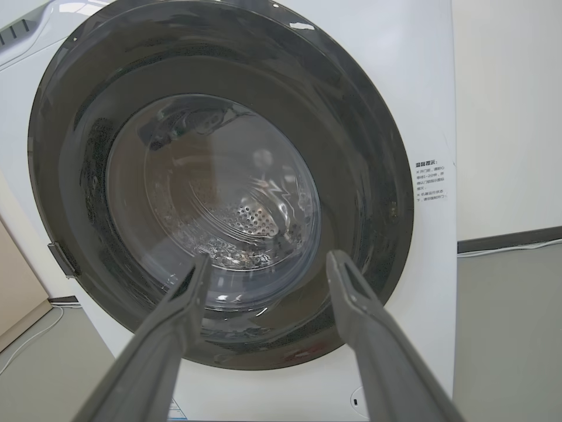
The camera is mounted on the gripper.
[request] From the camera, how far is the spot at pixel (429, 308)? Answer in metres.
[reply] Around 0.39m
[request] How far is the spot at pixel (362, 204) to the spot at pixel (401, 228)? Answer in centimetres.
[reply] Around 5cm
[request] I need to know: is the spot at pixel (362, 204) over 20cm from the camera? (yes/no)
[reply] Yes
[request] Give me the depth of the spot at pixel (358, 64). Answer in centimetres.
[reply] Around 28cm
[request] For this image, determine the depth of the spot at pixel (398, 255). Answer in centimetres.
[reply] Around 32cm
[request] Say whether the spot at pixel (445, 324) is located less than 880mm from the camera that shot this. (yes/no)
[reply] Yes
